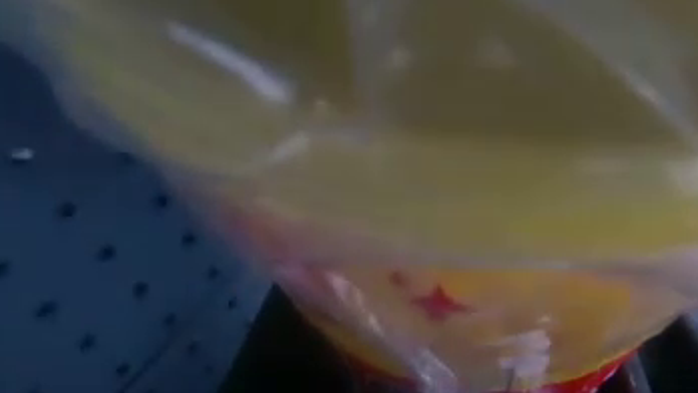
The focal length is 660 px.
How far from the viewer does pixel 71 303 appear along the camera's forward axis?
0.225 meters

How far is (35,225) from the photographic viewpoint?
203 millimetres

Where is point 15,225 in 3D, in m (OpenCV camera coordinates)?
(-0.096, 0.009, 0.198)

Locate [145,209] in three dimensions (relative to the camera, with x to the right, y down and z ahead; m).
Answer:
(-0.070, 0.005, 0.234)

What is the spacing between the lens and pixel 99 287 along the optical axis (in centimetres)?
23.2

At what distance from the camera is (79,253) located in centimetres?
22.0

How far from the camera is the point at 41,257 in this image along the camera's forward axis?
0.209 meters

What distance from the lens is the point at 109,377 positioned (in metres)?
0.250

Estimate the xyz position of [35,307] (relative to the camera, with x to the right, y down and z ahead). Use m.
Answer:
(-0.098, 0.035, 0.214)

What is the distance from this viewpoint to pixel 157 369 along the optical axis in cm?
26.8

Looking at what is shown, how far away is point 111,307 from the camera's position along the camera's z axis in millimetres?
239

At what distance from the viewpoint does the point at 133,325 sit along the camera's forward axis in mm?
251
